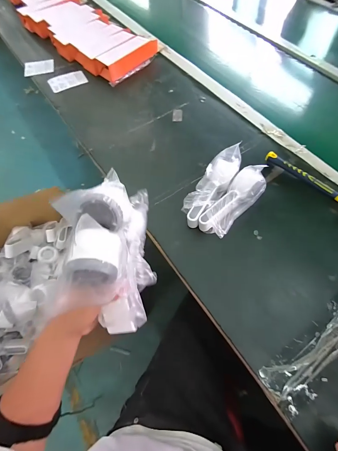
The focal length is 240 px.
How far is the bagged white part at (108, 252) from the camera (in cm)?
31.7
